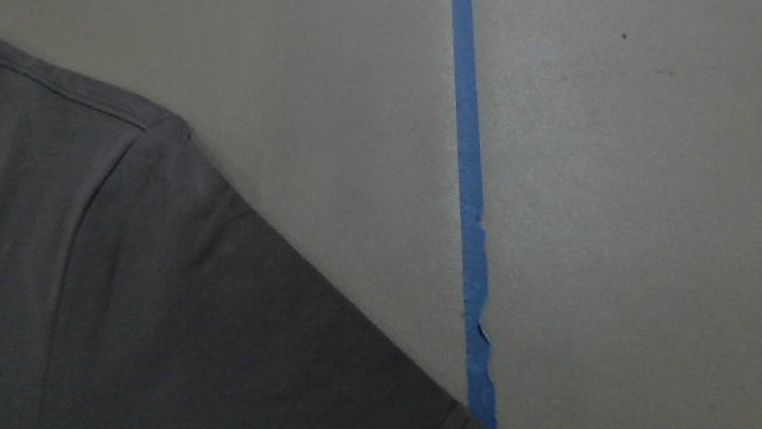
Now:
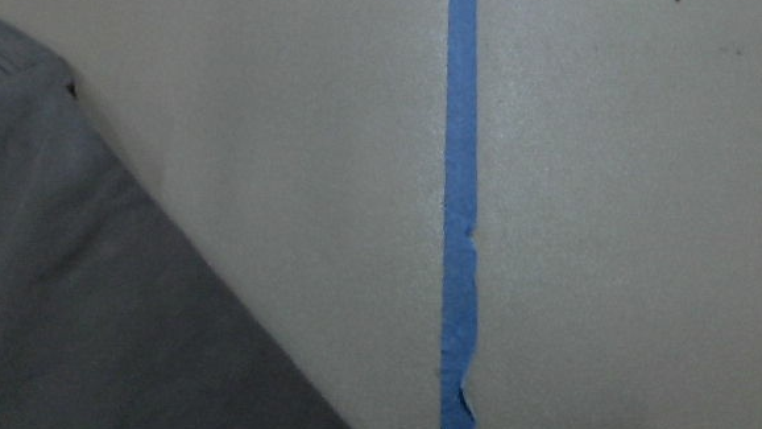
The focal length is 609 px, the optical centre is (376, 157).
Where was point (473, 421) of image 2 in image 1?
[489, 345]
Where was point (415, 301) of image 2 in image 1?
[444, 268]
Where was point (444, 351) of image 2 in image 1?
[466, 300]
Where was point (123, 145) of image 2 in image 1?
[229, 175]
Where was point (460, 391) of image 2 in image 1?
[478, 325]
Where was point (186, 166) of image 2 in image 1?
[275, 187]
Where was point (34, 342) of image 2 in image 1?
[186, 313]
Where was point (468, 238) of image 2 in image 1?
[478, 222]
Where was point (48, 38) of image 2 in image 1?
[166, 102]
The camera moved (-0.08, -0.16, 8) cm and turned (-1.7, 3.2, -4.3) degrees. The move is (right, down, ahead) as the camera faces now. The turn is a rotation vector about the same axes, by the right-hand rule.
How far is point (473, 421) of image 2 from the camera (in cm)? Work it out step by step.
In image 1: (489, 345)
Lens distortion: small
Without the rotation = (489, 345) rotated by (1.7, -3.2, 4.3) degrees = (440, 330)
Shift in y = 330 - 421 = -91 px
Pixels from centre = 330 - 157 = 173 px
Depth = (focal length * move down - pixels from centre * move ahead) / shift = (609 * (-0.16) - 173 * 8) / (-91) = (-97.44 - 1384) / (-91) = -1481.44 / (-91) = 16.3 cm
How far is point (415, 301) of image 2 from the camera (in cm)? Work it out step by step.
In image 1: (444, 268)
Lens distortion: small
Without the rotation = (444, 268) rotated by (1.7, -3.2, 4.3) degrees = (402, 252)
Shift in y = 252 - 301 = -49 px
Pixels from centre = 252 - 157 = 95 px
Depth = (focal length * move down - pixels from centre * move ahead) / shift = (609 * (-0.16) - 95 * 8) / (-49) = (-97.44 - 760) / (-49) = -857.44 / (-49) = 17.5 cm
